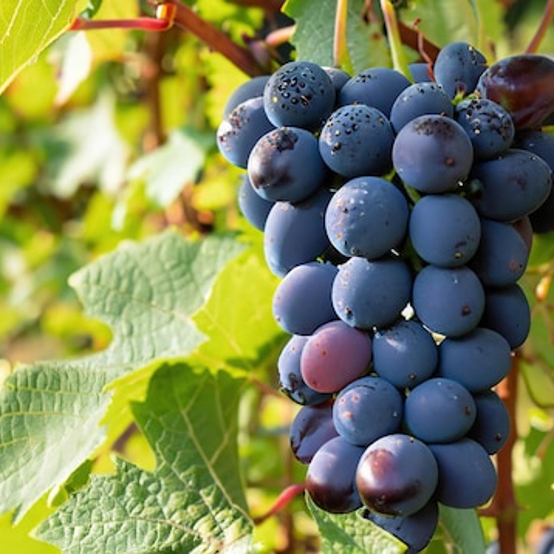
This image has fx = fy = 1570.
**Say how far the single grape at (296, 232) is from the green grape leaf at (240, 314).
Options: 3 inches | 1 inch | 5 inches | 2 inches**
5 inches

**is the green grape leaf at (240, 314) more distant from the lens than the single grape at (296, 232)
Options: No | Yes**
Yes

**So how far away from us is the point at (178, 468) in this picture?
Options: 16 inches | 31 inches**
16 inches

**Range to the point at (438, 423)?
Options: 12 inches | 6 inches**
12 inches

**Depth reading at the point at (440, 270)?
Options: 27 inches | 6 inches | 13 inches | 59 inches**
13 inches

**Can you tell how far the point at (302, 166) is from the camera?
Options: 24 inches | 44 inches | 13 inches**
13 inches

